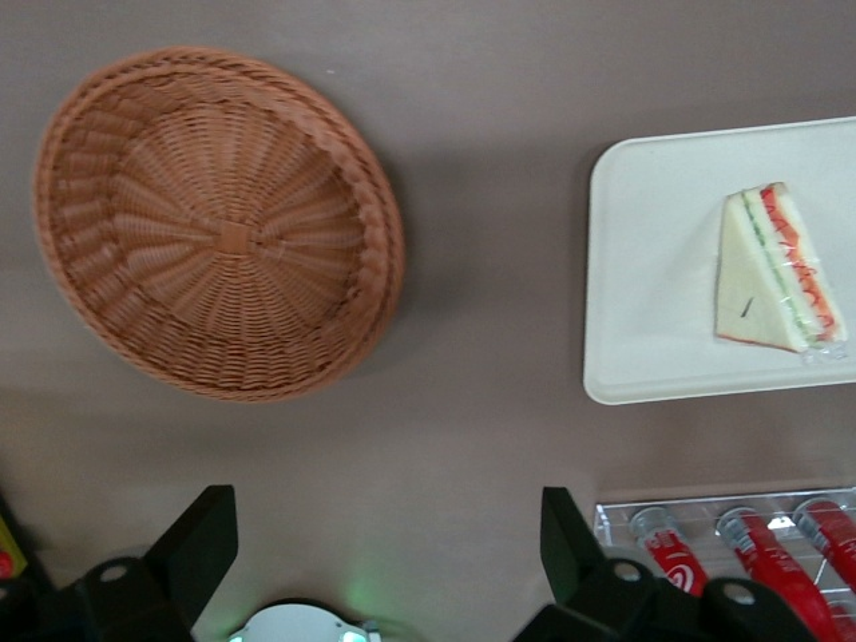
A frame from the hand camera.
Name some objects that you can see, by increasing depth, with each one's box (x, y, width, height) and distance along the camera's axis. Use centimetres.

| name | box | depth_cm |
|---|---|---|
| wrapped sandwich | [716, 183, 131, 170] | 42.6 |
| brown wicker basket | [35, 47, 369, 354] | 44.6 |
| white tray | [584, 118, 272, 286] | 45.9 |
| red soda can | [717, 508, 123, 134] | 56.6 |
| red soda can | [630, 507, 78, 90] | 59.0 |

